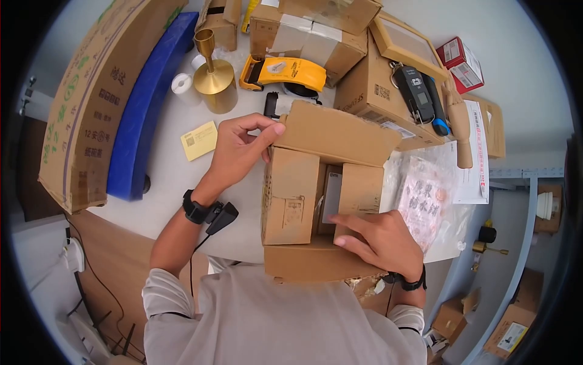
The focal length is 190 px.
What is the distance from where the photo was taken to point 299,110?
22.7cm

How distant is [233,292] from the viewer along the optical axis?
26.0 centimetres

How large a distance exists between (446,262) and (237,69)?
1.103 meters

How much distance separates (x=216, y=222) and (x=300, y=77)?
292 millimetres

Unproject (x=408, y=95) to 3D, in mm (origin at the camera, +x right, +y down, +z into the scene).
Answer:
(187, -140, 239)

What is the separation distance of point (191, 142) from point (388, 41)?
1.316ft

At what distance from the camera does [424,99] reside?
0.236 meters

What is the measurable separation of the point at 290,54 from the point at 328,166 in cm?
23.9

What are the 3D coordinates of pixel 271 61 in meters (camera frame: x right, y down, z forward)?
(-0.041, -0.227, 0.301)

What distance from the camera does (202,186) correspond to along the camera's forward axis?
0.257 m

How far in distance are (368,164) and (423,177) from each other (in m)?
0.198

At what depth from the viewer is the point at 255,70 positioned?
12.86 inches

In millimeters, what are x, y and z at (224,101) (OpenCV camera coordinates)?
(-129, -152, 313)

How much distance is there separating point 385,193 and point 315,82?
0.302 meters

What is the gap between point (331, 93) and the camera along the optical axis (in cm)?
39.0

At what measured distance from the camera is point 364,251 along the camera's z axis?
236mm

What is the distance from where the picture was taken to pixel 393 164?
1.370 feet

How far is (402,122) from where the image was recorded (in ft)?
0.857
